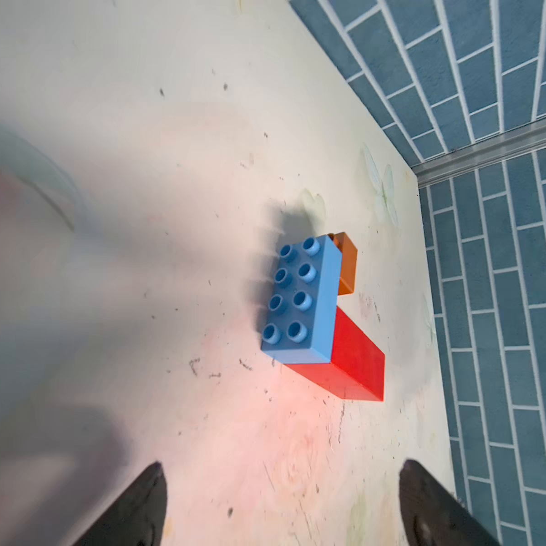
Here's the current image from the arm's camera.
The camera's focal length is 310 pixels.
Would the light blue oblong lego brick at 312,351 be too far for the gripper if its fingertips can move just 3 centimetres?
Yep

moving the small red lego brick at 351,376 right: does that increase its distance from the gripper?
Yep

